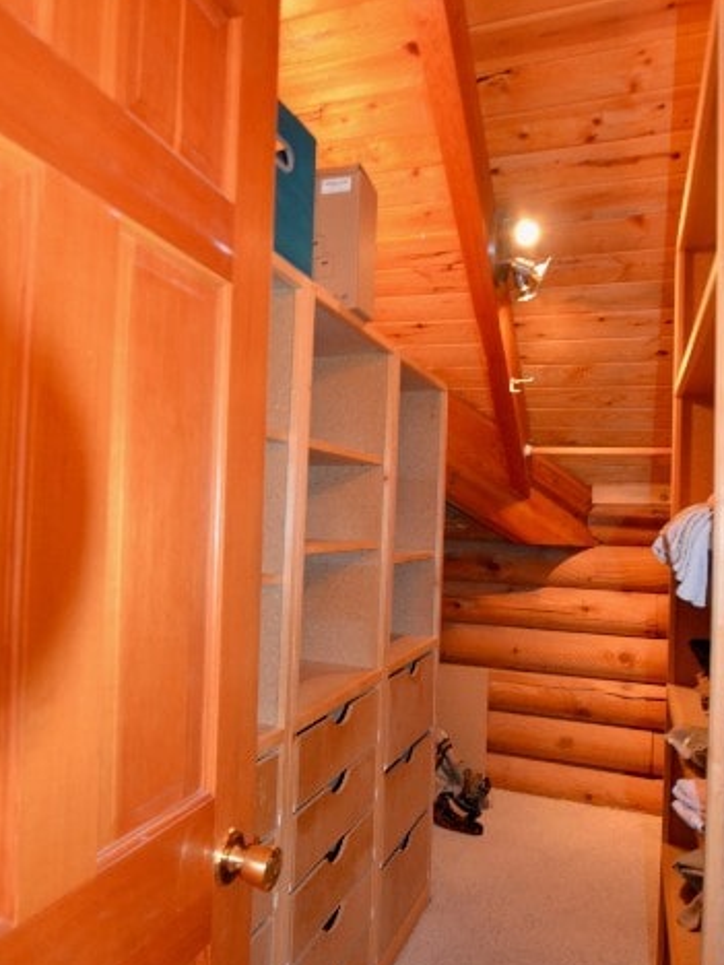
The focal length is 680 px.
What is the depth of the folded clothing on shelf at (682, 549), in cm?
138.8
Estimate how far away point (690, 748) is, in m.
1.466
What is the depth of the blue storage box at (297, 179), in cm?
155.5
